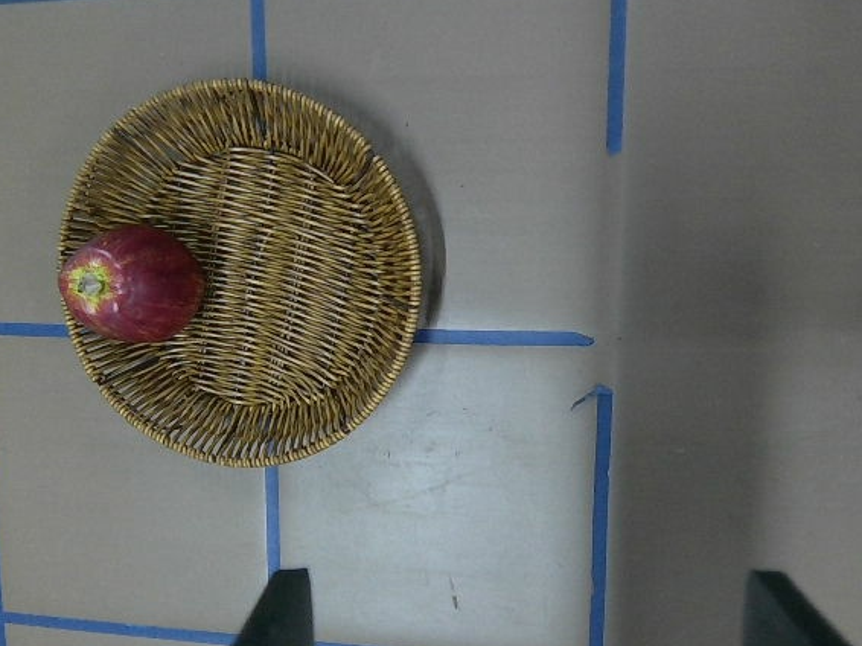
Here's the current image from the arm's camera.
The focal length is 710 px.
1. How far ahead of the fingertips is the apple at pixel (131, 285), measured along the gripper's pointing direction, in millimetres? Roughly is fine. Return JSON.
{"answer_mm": 279}
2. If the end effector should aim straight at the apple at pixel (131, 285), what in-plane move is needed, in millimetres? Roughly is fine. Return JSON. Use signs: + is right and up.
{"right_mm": -219, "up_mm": 24}
